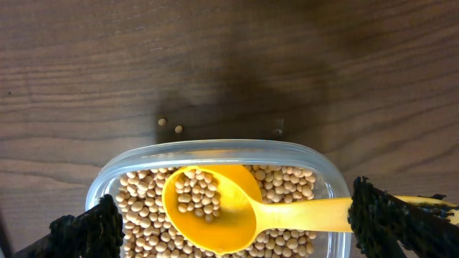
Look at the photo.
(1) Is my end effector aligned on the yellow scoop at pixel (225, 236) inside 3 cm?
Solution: no
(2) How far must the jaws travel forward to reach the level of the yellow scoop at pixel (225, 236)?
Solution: about 4.6 cm
